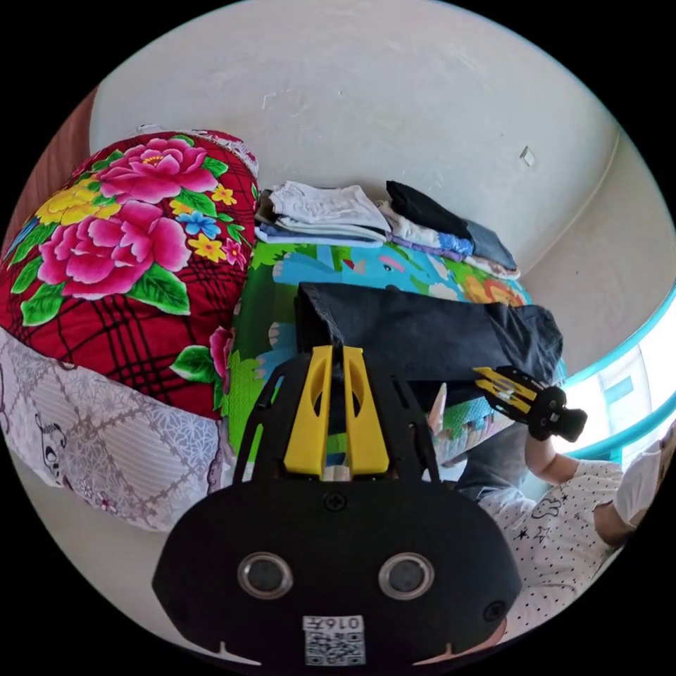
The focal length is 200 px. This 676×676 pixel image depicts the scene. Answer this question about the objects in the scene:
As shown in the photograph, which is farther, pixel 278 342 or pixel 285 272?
pixel 285 272

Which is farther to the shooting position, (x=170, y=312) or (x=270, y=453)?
(x=170, y=312)

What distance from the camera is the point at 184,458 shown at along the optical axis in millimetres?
185

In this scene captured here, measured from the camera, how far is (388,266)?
70.5 centimetres

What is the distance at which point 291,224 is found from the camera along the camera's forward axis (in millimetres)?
574

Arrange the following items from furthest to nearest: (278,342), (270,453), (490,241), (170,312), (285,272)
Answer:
1. (490,241)
2. (285,272)
3. (278,342)
4. (170,312)
5. (270,453)

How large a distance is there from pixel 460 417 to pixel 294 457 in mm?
549

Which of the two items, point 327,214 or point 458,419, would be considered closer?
point 458,419

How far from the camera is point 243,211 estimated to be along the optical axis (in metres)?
0.49

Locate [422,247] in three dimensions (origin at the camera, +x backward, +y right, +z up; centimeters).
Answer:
(-83.5, 39.4, 46.5)

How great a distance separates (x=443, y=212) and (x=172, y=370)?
1.23 m

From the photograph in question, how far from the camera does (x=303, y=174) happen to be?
0.78 meters

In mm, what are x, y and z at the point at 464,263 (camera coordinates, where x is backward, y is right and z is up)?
(-954, 718, 471)

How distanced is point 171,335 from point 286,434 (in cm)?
27.7

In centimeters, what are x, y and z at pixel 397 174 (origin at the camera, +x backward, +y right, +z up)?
(-84.7, 32.6, 95.8)

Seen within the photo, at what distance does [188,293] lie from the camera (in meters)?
0.27

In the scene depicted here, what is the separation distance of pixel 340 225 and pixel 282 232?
0.20 meters

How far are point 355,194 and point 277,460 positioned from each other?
101.6cm

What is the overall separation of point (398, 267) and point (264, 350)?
587mm

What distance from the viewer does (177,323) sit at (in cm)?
24.0

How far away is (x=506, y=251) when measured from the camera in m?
0.97

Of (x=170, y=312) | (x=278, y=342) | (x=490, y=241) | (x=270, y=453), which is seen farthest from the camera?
(x=490, y=241)

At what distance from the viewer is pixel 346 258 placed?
665 mm
